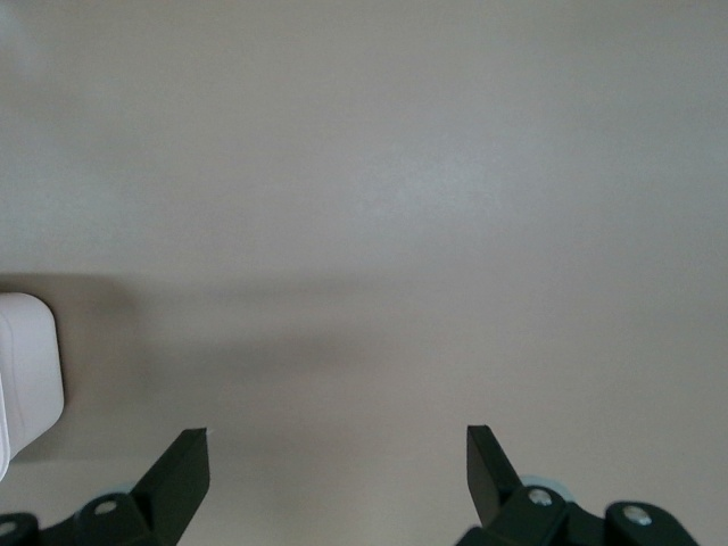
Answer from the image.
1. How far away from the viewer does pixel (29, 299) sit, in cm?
57.0
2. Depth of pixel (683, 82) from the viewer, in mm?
563
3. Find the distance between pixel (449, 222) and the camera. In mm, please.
587
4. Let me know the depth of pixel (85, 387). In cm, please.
61.7
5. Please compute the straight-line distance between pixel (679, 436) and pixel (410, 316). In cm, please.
42.2
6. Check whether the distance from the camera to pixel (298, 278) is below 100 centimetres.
Yes
